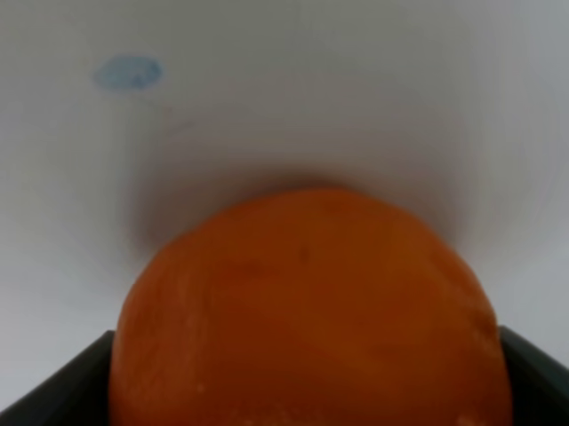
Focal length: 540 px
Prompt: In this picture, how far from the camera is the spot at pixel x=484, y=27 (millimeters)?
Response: 99 mm

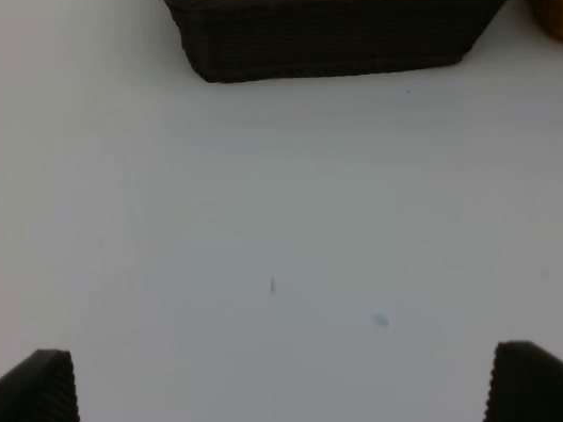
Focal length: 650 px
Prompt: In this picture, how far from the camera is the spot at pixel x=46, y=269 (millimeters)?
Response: 422 mm

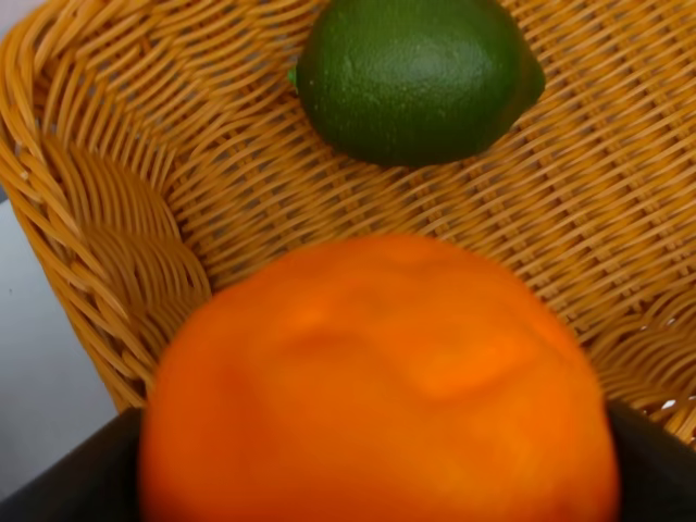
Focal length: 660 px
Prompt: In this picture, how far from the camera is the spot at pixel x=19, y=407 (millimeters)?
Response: 245 mm

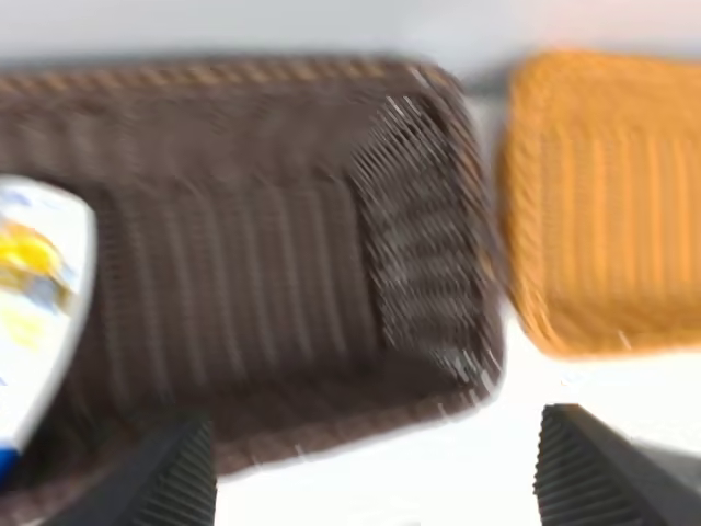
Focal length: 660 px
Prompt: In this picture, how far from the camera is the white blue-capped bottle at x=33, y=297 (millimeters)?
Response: 318 mm

